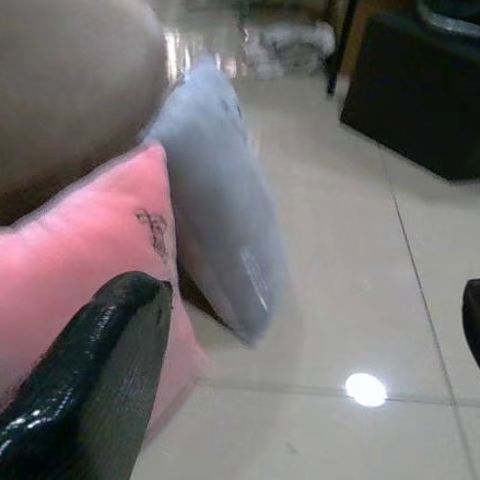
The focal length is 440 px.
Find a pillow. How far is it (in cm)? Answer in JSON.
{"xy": [230, 245], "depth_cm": 60.6}
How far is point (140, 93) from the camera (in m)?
0.564
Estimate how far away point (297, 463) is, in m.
0.604
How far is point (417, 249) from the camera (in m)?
0.915
